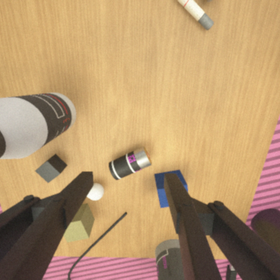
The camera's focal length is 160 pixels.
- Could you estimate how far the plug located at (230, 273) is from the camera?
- around 28.4 centimeters
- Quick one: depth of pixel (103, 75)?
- around 18.2 centimeters
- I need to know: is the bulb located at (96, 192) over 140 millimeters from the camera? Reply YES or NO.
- YES
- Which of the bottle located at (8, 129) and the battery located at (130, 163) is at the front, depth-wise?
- the bottle
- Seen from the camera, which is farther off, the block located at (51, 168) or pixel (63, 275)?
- pixel (63, 275)
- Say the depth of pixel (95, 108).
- around 19.4 centimeters
